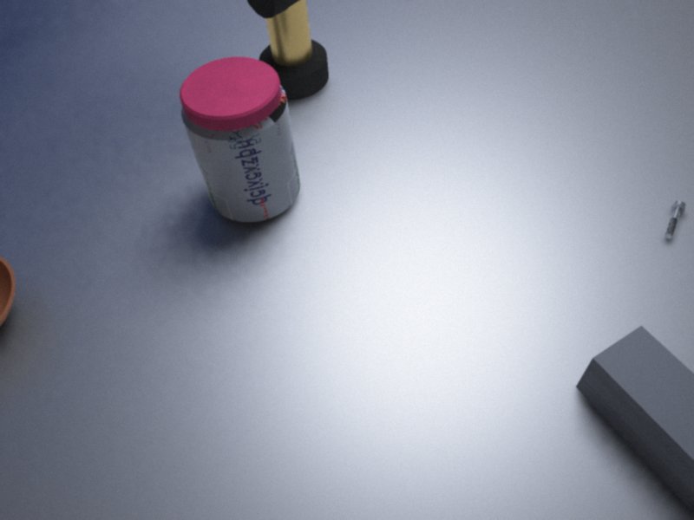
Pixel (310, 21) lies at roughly 76.2 centimeters from the camera.
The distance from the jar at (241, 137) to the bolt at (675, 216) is 38.3 centimeters.
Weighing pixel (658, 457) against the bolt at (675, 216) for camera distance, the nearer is pixel (658, 457).
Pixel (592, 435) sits 42.1 centimeters from the camera.
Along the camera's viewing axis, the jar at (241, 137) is 47.3 centimeters out.
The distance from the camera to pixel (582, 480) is 40.2 centimeters.
